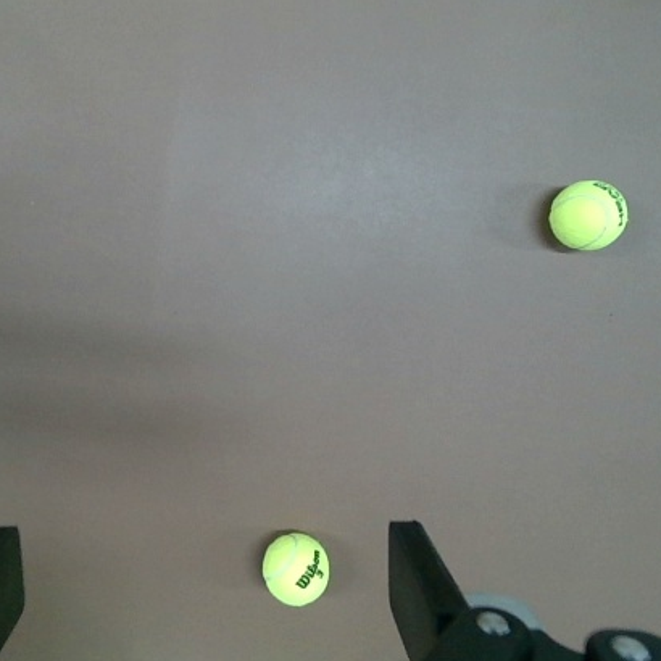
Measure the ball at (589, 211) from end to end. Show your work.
Real size ≈ 6.5 cm
Edge pixels: (589, 181), (589, 250)
Size in pixels = 250 - 181 = 69 px
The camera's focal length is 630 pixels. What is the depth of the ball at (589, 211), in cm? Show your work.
Depth = focal length × real size / size in pixels = 630 × 6.5 / 69 = 59.3 cm
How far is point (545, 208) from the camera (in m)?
0.631
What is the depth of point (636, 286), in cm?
63.8
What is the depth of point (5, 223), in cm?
63.7
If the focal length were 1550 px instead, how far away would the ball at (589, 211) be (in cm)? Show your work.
Depth = focal length × real size / size in pixels = 1550 × 6.5 / 69 = 146.0 cm
